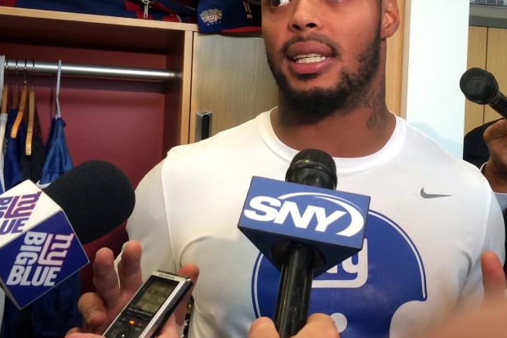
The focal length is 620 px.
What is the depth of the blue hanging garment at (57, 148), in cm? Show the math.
Edge pixels: (58, 116), (44, 187)
Actual size ≈ 22.2 cm
Size in the image = √((58 - 44)² + (187 - 116)²) = 72 px
Distance from the camera = focal length · actual size / size in the image = 620 · 22.2 / 72 = 191.2 cm
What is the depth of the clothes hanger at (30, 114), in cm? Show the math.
Edge pixels: (32, 61), (28, 155)
Actual size ≈ 29.1 cm
Size in the image = √((32 - 28)² + (155 - 61)²) = 94 px
Distance from the camera = focal length · actual size / size in the image = 620 · 29.1 / 94 = 191.9 cm
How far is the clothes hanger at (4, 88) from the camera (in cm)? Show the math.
Edge pixels: (3, 56), (4, 113)
Actual size ≈ 18.0 cm
Size in the image = √((4 - 3)² + (113 - 56)²) = 57 px
Distance from the camera = focal length · actual size / size in the image = 620 · 18.0 / 57 = 195.8 cm
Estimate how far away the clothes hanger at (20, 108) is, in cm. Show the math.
Edge pixels: (26, 85), (13, 138)
Actual size ≈ 16.9 cm
Size in the image = √((26 - 13)² + (138 - 85)²) = 55 px
Distance from the camera = focal length · actual size / size in the image = 620 · 16.9 / 55 = 190.5 cm
